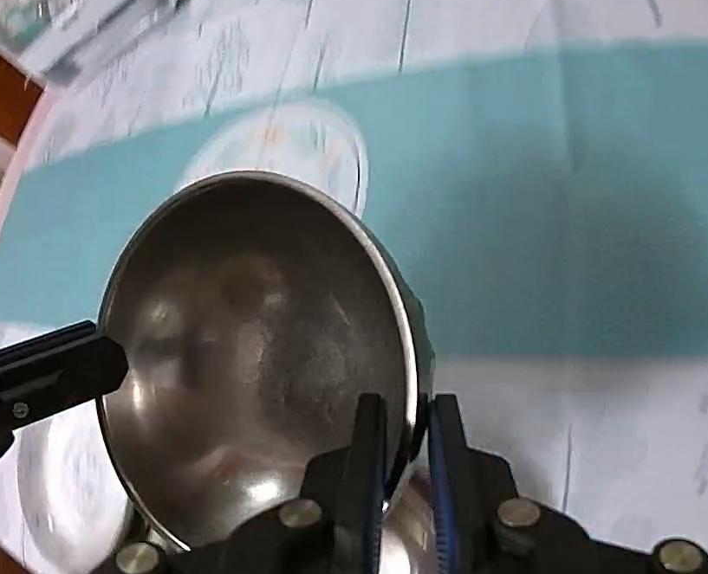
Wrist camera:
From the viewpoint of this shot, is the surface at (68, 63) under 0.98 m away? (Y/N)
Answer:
Y
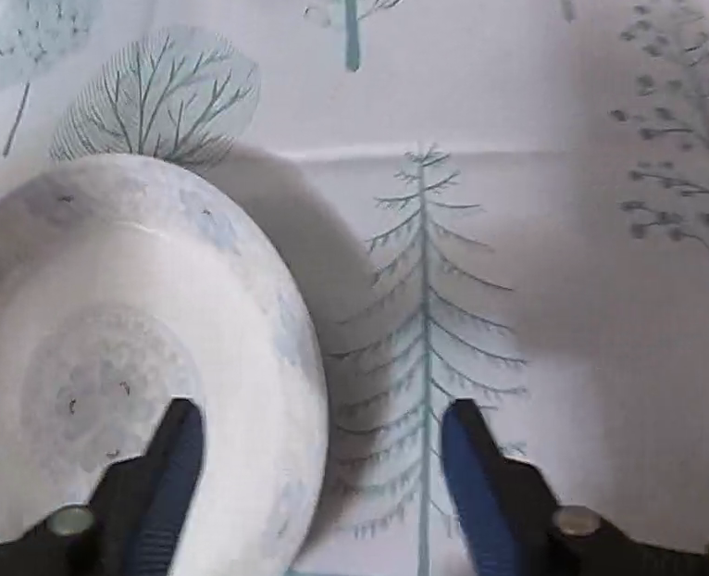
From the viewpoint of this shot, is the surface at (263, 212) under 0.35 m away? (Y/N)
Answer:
Y
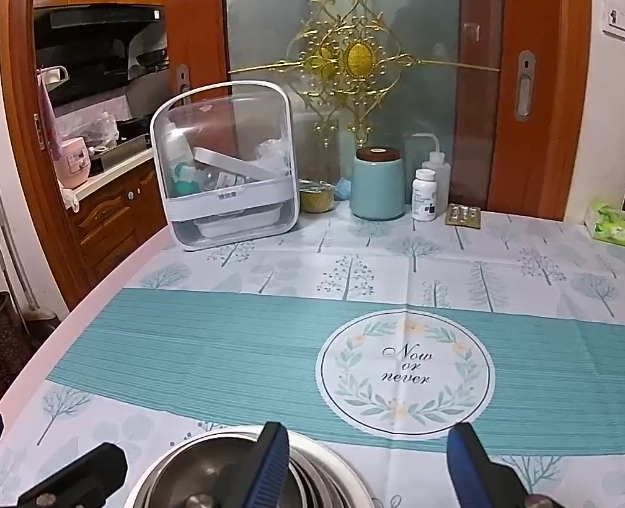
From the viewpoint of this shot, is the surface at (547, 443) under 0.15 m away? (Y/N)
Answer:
N
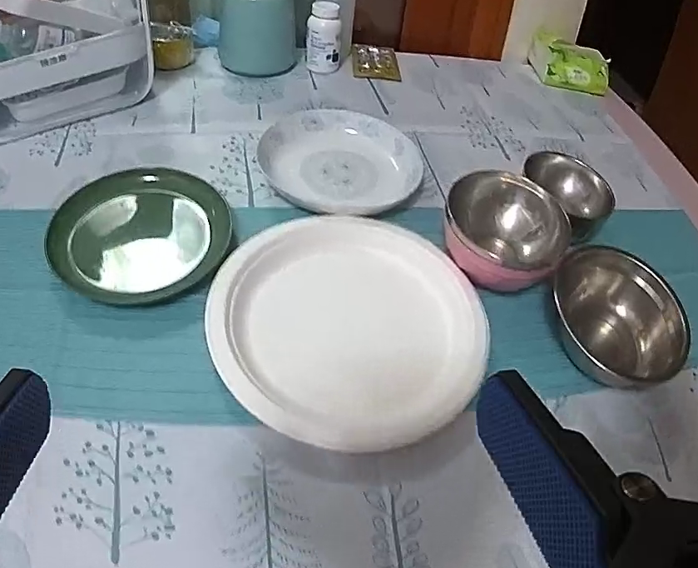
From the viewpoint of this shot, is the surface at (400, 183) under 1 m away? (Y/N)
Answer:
Y
